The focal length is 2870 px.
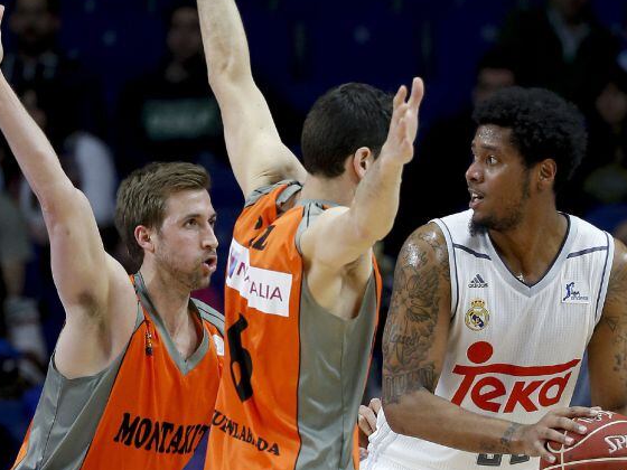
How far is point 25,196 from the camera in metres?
18.4

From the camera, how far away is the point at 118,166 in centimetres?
1889

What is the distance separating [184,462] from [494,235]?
51.3 inches

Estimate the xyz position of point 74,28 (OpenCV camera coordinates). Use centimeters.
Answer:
(-172, -149, 2067)

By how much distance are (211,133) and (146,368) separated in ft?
30.6

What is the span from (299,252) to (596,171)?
374 inches

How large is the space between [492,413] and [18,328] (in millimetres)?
7564

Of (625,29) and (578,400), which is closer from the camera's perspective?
(578,400)

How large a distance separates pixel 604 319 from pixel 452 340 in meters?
0.55

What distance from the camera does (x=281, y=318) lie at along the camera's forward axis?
8978 mm

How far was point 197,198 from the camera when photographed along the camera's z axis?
9739 mm

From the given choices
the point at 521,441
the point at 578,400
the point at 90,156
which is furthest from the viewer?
the point at 90,156

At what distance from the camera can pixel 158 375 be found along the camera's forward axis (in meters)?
9.32

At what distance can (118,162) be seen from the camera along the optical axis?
1890 centimetres

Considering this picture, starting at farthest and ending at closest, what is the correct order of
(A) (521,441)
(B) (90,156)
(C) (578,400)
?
(B) (90,156) > (C) (578,400) > (A) (521,441)

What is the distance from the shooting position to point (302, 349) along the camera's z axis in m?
8.98

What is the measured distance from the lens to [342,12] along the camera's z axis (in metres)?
20.9

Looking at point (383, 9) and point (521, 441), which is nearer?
point (521, 441)

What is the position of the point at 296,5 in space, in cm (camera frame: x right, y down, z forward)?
(-13, -170, 2119)

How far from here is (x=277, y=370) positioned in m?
9.02

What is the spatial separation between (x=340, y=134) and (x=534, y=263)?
94 centimetres

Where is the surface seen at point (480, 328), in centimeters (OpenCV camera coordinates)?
(55, 31, 943)

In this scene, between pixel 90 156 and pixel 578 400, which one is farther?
pixel 90 156
